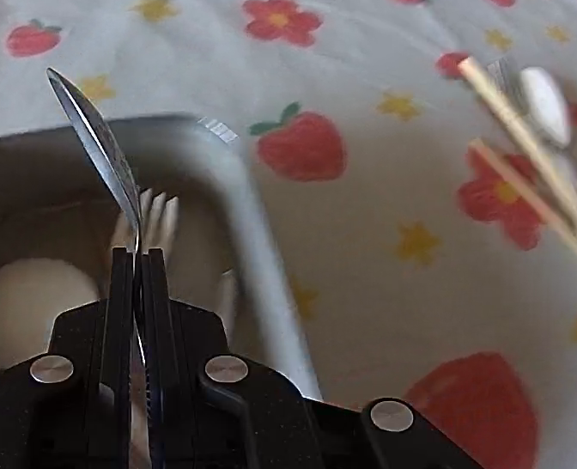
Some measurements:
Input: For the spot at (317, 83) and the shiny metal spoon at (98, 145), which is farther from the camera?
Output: The spot at (317, 83).
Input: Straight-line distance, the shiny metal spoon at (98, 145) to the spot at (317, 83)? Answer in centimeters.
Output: 20.0 cm.
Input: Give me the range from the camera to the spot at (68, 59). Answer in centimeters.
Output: 28.3 cm.
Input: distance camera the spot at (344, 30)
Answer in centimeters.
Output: 34.2 cm.
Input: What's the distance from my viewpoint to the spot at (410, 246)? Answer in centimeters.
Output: 26.3 cm.
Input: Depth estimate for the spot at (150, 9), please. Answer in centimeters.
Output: 31.7 cm.
